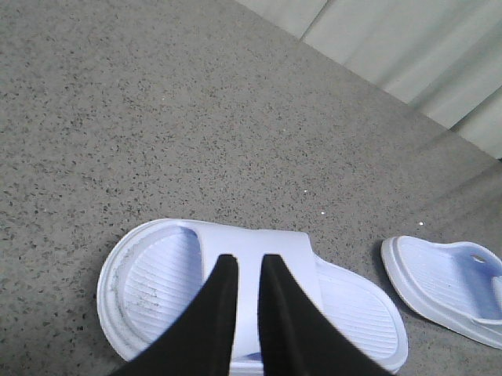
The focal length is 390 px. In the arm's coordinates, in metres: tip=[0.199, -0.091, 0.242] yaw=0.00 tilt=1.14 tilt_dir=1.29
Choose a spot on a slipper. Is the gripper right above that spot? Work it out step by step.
Slipper: at (154, 272)
Spot straight below the gripper: (106, 374)
Gap right in the picture ≈ 0.009 m
Gap up in the picture ≈ 0.052 m
Picture right, in the arm's axes = (cos(yaw), sin(yaw)) = (cos(0.00), sin(0.00)) = (1.000, 0.000)
Picture up, in the arm's axes = (-sin(yaw), cos(yaw)) = (0.000, 1.000)
Move = gap right * picture right + gap up * picture up = 0.009 * (1.000, 0.000) + 0.052 * (0.000, 1.000) = (0.009, 0.052) m
Target = tip + move = (0.199, -0.091) + (0.009, 0.052) = (0.208, -0.039) m
Length of the move = sqrt(0.009^2 + 0.052^2) = 0.053 m
Lined up (within 0.02 m)? 0.053 >= 0.02, so no
